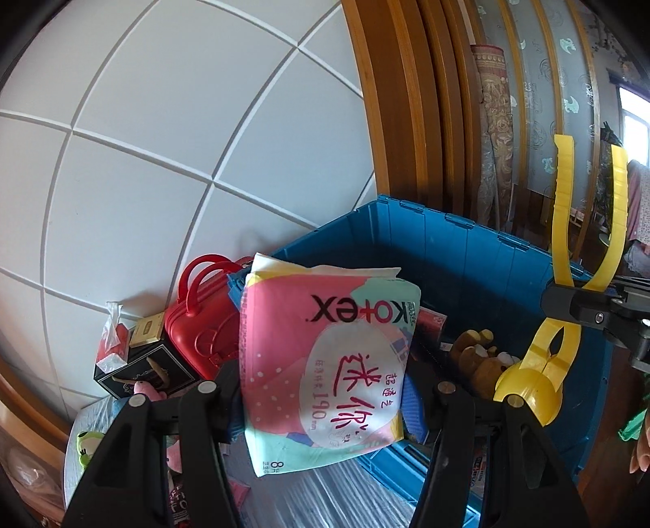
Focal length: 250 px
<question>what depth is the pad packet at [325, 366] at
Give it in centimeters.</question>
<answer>7.8</answer>
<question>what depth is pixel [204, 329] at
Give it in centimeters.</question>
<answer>46.1</answer>
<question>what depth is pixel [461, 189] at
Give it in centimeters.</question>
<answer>76.2</answer>
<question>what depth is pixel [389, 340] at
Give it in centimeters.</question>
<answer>8.8</answer>
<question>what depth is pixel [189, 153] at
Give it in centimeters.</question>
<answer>46.2</answer>
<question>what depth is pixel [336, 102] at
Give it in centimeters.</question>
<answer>56.9</answer>
